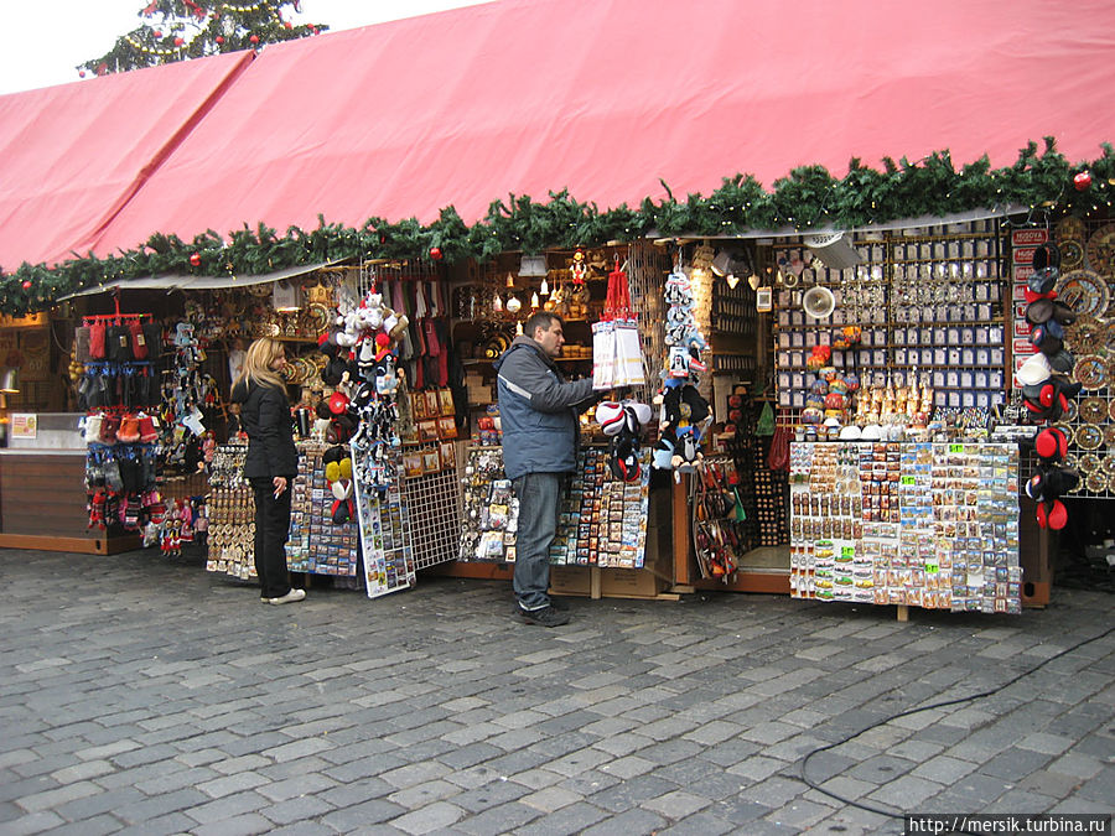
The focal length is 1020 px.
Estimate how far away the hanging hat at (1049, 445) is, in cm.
577.0
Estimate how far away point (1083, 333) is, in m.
6.520
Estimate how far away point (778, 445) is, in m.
7.582
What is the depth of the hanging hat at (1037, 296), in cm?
590.2
